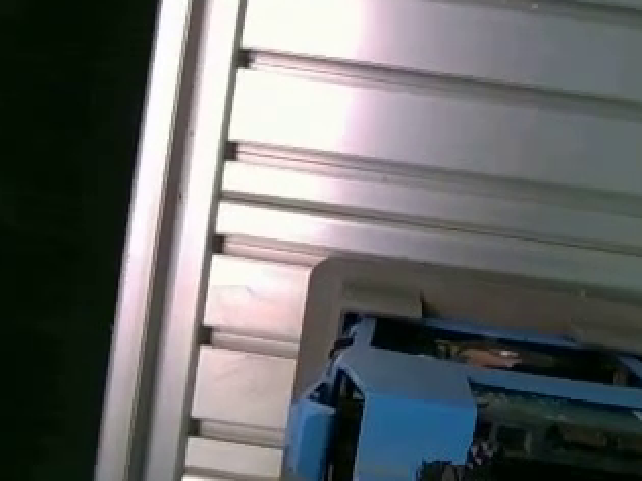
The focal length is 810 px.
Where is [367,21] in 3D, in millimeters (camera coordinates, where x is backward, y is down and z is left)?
(-340, -94, -20)

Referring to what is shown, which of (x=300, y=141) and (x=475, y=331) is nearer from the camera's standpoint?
(x=475, y=331)

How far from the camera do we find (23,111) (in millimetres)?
1201

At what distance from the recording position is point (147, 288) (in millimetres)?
356

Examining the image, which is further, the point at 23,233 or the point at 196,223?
the point at 23,233

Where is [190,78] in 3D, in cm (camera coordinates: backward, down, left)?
(-35.0, -7.0, 5.5)

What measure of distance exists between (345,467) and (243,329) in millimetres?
169

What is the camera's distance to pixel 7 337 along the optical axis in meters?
1.225

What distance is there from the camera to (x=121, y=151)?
118.4cm

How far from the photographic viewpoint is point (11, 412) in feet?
4.039

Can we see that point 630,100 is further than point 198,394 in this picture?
No

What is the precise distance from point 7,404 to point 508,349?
3.584ft

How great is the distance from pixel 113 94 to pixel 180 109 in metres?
0.875

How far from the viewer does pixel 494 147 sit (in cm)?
33.7

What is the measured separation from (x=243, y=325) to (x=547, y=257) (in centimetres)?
13.3

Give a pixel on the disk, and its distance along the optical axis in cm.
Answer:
[522,420], 19.2 cm

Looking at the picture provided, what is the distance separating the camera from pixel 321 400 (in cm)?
19.7

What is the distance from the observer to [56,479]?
1.230 m
